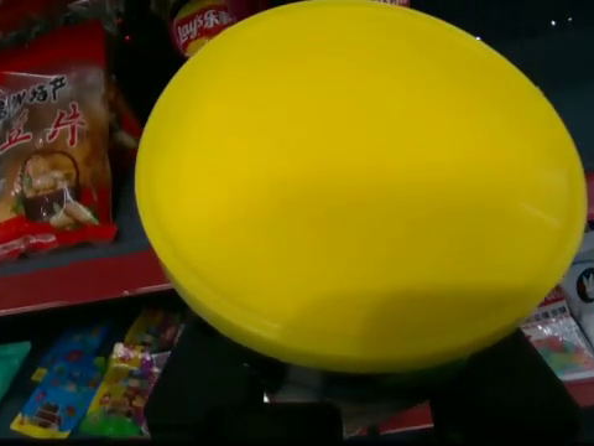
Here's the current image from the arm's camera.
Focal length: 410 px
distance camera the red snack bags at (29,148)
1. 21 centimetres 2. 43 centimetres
2. 43 centimetres
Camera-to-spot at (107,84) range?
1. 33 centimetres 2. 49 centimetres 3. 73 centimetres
2. 49 centimetres
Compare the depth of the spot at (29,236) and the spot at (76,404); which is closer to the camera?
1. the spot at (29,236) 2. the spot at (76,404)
1. the spot at (29,236)
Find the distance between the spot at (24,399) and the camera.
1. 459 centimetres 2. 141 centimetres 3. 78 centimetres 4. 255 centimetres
3. 78 centimetres
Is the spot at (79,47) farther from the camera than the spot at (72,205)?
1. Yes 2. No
1. Yes
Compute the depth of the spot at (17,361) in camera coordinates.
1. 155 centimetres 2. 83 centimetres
2. 83 centimetres
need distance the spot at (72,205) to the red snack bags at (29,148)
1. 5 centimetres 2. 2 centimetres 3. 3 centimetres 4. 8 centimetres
4. 8 centimetres
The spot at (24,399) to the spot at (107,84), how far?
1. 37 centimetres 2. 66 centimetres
2. 66 centimetres
